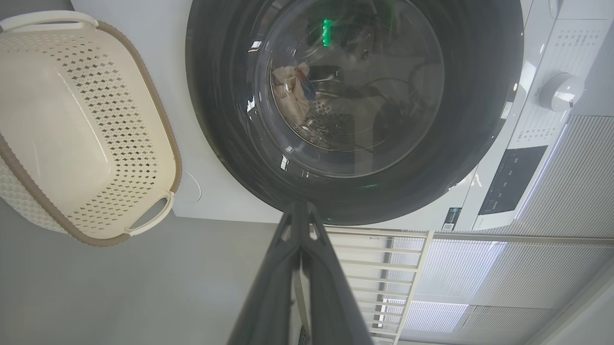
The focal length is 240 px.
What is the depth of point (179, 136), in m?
0.452
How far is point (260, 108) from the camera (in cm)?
41.2
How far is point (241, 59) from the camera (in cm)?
34.3
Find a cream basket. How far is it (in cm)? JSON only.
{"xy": [90, 163], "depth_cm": 40.9}
